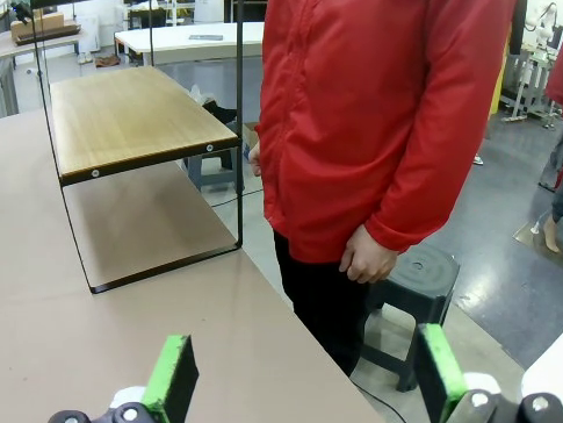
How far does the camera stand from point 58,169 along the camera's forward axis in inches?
15.55

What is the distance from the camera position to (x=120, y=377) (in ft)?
1.237

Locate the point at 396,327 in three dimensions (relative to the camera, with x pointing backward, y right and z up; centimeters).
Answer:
(-151.0, 43.7, -43.9)

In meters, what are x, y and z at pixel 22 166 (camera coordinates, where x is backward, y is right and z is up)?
(-0.732, -0.524, 0.093)

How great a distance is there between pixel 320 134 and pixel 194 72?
78.64 inches

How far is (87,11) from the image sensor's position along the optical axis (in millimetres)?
5025

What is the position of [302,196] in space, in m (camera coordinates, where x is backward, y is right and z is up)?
(-0.650, 0.032, 0.023)

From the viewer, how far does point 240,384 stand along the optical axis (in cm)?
38.5

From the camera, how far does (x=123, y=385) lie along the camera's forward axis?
0.368 m

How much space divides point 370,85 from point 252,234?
1545 millimetres

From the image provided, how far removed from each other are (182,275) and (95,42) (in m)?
5.910

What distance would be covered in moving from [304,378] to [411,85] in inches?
15.39

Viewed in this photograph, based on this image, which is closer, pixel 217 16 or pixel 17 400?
pixel 17 400

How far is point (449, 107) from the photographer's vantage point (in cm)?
47.3

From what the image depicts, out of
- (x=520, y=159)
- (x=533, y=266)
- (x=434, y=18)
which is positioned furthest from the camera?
(x=520, y=159)

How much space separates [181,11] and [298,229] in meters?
5.350

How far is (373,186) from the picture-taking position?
1.954 feet

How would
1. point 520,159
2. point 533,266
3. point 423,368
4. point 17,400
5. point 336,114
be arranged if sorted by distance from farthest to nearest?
1. point 520,159
2. point 533,266
3. point 336,114
4. point 17,400
5. point 423,368

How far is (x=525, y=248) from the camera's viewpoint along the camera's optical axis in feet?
6.996

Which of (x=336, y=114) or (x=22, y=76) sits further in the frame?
(x=22, y=76)

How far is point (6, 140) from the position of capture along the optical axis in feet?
2.755

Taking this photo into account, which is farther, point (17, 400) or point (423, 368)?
point (17, 400)

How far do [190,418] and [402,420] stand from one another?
1114 millimetres
